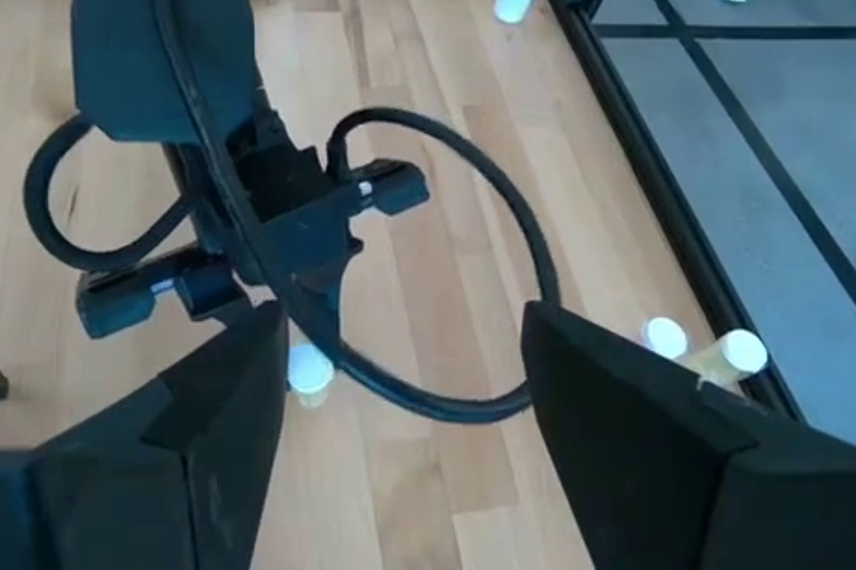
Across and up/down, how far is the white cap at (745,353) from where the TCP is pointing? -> right 255 mm and down 158 mm
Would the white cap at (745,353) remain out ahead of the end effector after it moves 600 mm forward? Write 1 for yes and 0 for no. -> 0
